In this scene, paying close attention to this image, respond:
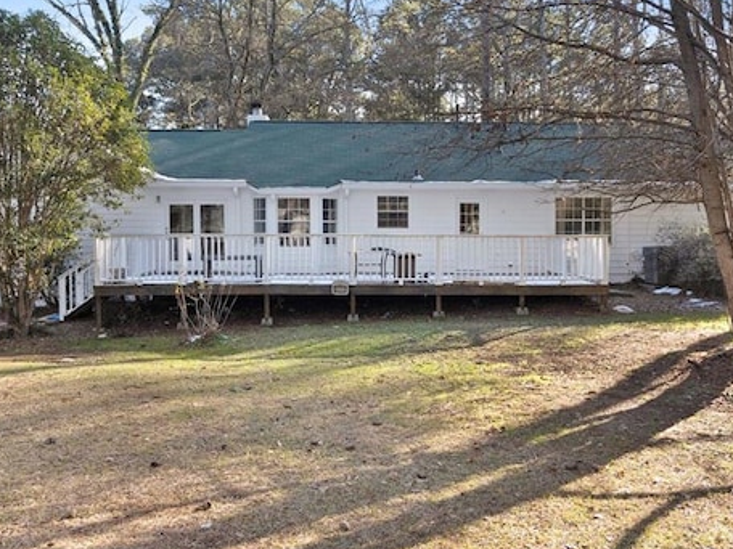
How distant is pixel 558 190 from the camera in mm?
15223

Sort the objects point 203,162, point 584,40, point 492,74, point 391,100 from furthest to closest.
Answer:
point 391,100, point 203,162, point 492,74, point 584,40

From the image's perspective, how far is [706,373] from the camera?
7.34 metres

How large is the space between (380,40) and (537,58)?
1937 centimetres

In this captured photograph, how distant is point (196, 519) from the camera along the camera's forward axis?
11.9 feet

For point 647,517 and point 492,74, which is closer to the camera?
point 647,517

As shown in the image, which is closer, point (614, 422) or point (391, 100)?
point (614, 422)

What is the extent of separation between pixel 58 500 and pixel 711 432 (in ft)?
16.4

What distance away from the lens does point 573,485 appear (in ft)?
14.0

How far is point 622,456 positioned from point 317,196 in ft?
39.2

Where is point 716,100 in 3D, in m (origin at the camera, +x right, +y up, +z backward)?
(4.23, 2.12, -7.83)

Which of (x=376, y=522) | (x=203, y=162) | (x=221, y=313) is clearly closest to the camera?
(x=376, y=522)

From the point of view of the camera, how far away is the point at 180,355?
32.2ft

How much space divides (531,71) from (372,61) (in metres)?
22.7

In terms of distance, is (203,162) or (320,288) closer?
(320,288)

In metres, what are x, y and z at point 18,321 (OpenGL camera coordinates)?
(-6.38, -0.87, -11.76)

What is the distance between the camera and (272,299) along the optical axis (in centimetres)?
1476

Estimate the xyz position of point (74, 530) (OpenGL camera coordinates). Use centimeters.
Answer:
(-157, -138, -346)

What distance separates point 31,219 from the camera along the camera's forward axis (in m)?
11.3

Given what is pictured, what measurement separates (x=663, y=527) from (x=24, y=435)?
472cm

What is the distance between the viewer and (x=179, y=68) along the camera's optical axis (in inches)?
1363

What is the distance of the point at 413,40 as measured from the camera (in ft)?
31.3

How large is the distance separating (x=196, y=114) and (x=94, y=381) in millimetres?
32789
